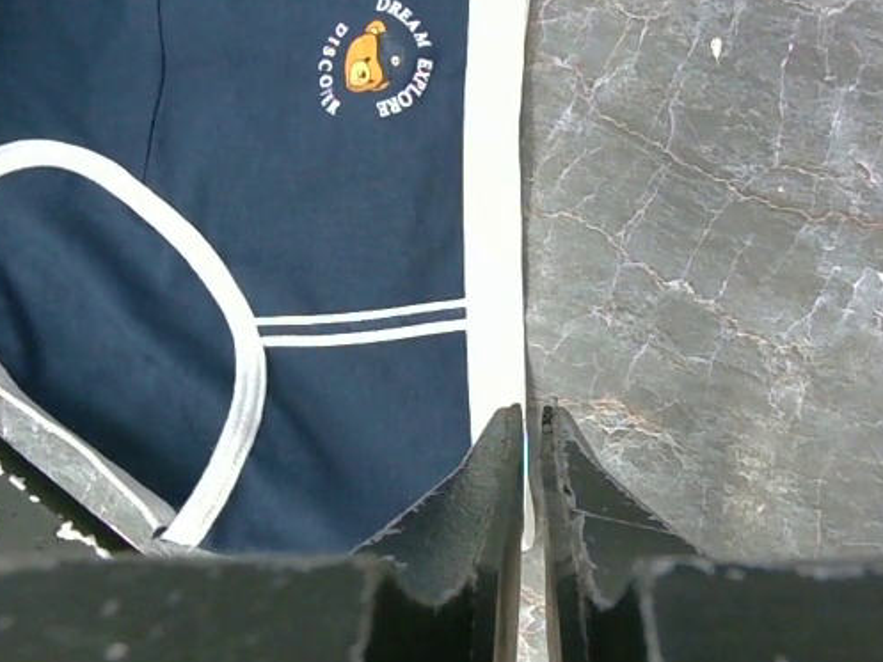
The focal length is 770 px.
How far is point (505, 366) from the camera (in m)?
0.222
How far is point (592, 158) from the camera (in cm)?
22.2
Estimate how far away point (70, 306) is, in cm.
24.7
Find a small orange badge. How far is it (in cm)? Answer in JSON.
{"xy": [368, 68], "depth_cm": 23.2}
